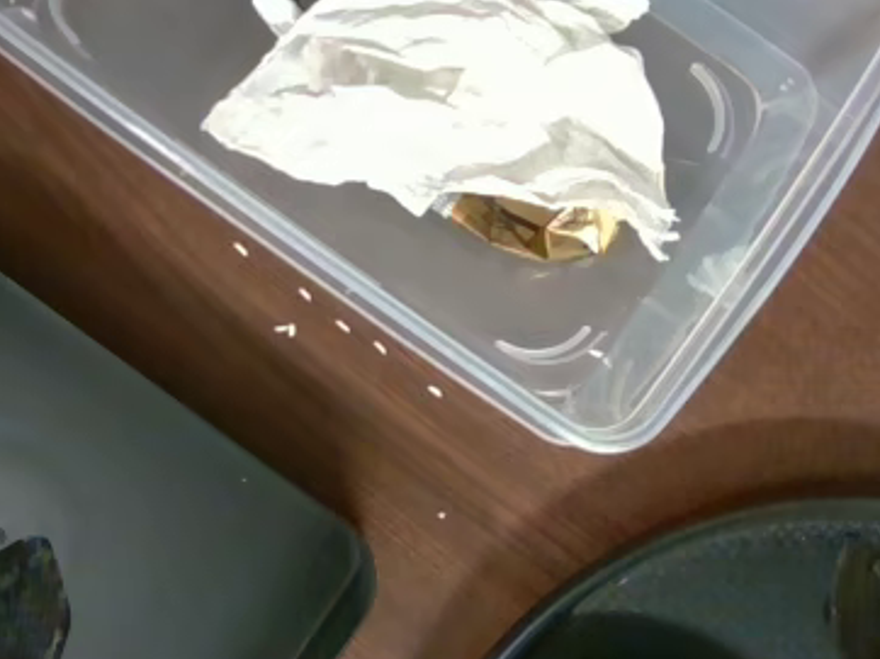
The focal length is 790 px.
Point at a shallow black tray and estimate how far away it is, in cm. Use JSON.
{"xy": [691, 621], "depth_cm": 31.1}
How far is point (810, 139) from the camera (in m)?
0.328
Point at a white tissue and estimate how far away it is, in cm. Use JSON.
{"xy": [443, 86], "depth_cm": 29.3}
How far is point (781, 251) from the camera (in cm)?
22.5
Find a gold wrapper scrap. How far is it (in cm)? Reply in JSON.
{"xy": [545, 234], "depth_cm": 30.0}
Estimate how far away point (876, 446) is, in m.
0.324
